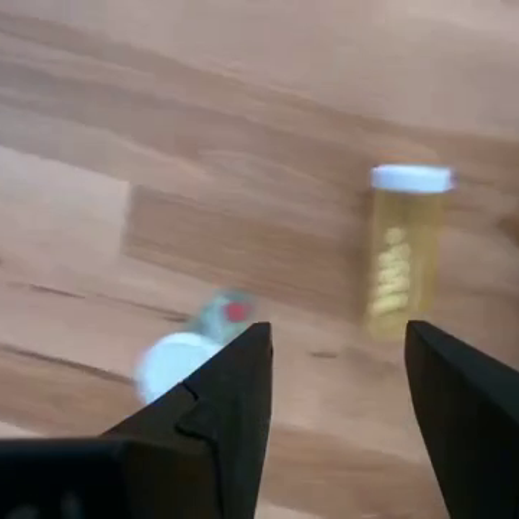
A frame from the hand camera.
Question: Sideways distance, fingertips to the yellow-bodied bottle? (in cm) Digits only. Positive means right.
Answer: 3.1

Question: Looking down the gripper's axis, how far ahead of the tips is the yellow-bodied bottle? (in cm) Digits only.
Answer: 8.3

